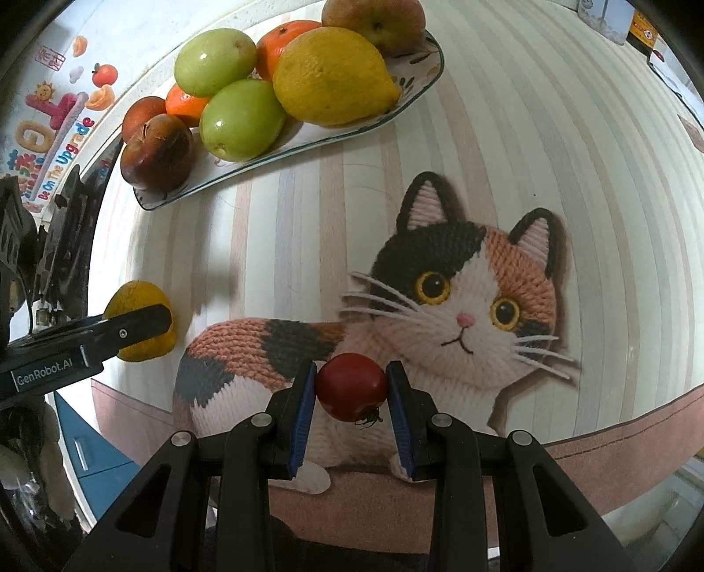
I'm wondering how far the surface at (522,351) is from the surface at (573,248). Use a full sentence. The real-world distance between the surface at (573,248) and the surface at (522,351) is approximately 0.064 m.
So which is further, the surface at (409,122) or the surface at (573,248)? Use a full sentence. Depth comparison of the surface at (409,122) and the surface at (573,248): the farther is the surface at (409,122).
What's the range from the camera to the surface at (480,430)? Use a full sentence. The surface at (480,430) appears at a camera distance of 0.115 m.
